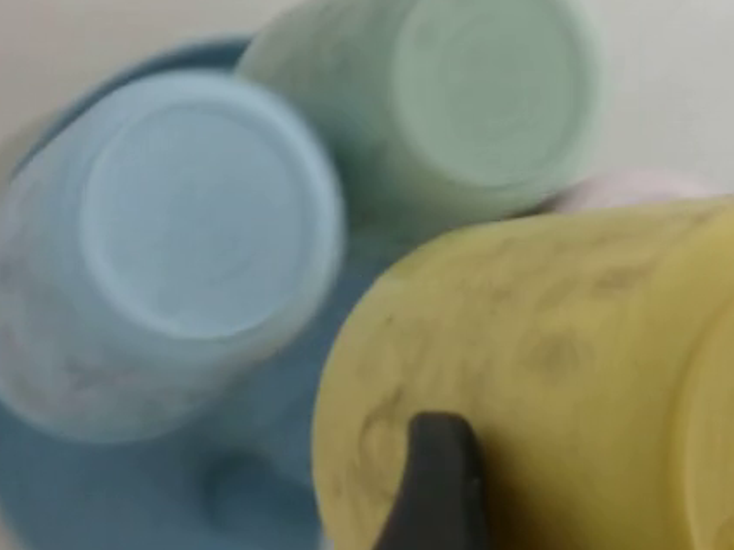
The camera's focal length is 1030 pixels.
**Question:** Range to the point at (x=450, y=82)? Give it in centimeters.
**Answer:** Somewhere near 20.7cm.

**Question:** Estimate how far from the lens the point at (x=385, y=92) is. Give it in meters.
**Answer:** Close to 0.204m.

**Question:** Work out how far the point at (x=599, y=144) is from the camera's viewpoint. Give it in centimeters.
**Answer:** Its depth is about 38.5cm.

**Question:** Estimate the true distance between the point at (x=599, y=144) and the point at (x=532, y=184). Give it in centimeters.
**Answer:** The distance is about 18.1cm.

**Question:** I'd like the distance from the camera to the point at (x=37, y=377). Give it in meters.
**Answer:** Its depth is about 0.227m.

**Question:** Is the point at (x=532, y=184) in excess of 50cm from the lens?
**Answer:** no

